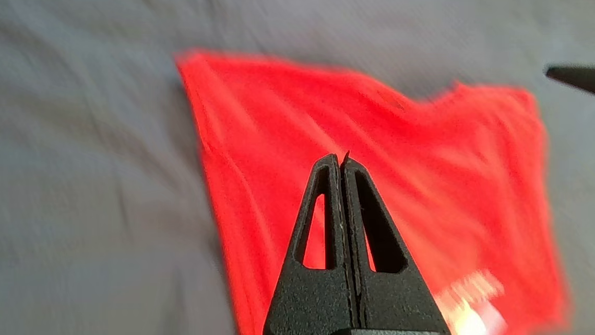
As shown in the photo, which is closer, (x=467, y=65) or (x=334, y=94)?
(x=334, y=94)

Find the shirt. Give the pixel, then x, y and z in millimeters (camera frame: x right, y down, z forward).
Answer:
(433, 157), at (131, -10, 322)

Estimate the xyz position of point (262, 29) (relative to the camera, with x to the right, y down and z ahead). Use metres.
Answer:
(-0.026, -0.104, 0.261)

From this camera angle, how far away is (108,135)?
0.206 m

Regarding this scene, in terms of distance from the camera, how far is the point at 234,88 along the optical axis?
23.2 cm

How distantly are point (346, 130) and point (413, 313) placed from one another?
211 millimetres

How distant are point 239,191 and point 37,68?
132 mm

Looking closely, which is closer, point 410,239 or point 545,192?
point 410,239

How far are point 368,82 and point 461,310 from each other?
9.31 inches

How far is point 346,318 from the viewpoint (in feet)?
0.243

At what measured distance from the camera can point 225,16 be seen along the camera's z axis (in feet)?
0.811

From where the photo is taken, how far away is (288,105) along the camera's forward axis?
0.253 meters

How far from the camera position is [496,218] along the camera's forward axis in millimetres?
352

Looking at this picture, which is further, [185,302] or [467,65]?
[467,65]

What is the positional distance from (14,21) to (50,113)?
5.1cm

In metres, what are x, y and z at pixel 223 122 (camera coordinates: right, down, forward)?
(-0.049, -0.030, 0.229)

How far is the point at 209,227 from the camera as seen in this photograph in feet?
0.749

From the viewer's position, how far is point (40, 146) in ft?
0.627
